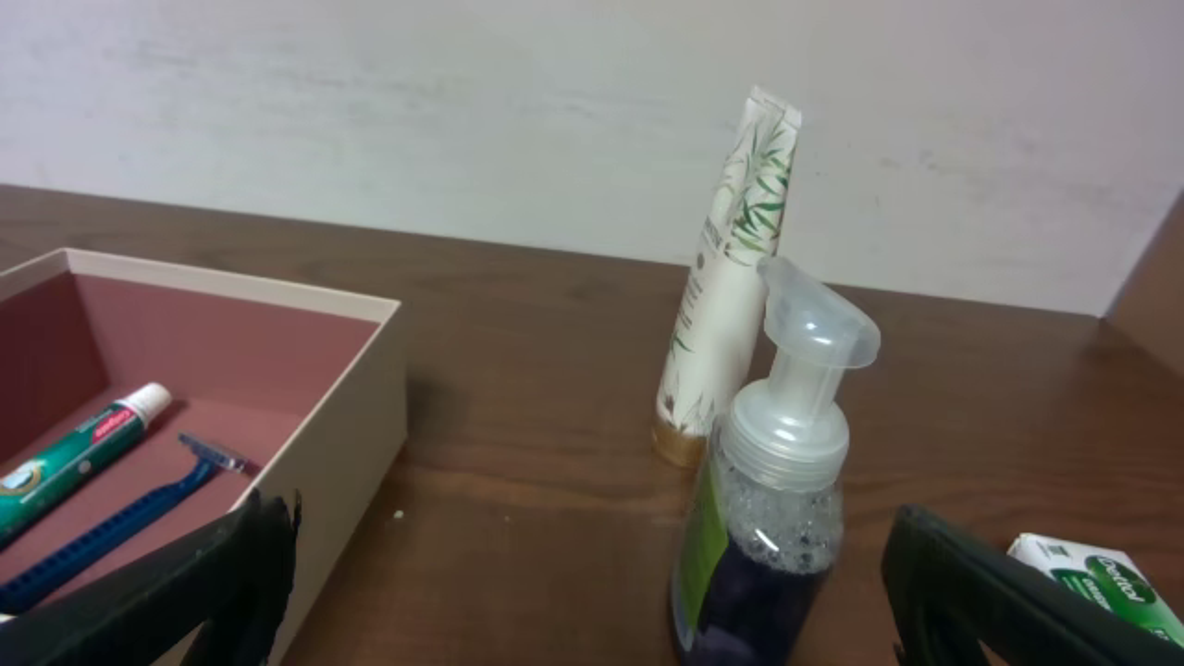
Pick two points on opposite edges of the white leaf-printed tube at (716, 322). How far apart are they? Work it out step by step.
Physical span ≈ 20.5 cm
Endpoints: (681, 465), (773, 97)
Span in the image = √((773 - 681)² + (465 - 97)²) = 379 px
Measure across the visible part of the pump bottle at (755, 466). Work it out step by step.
Physical span ≈ 4.4 cm
Endpoints: (710, 455), (838, 489)
Span in the image = √((838 - 710)² + (489 - 455)²) = 132 px
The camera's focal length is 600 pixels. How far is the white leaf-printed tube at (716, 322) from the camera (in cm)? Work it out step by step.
Depth = focal length × physical span / span in the image = 600 × 20.5 / 379 = 32.5 cm
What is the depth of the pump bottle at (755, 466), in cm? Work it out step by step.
Depth = focal length × physical span / span in the image = 600 × 4.4 / 132 = 20.0 cm
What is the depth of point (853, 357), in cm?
17.7
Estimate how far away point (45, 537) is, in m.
0.269
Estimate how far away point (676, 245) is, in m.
0.602
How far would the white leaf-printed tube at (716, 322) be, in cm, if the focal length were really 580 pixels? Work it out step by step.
Depth = focal length × physical span / span in the image = 580 × 20.5 / 379 = 31.4 cm
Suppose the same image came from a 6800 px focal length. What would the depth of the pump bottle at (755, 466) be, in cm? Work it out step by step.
Depth = focal length × physical span / span in the image = 6800 × 4.4 / 132 = 226.7 cm
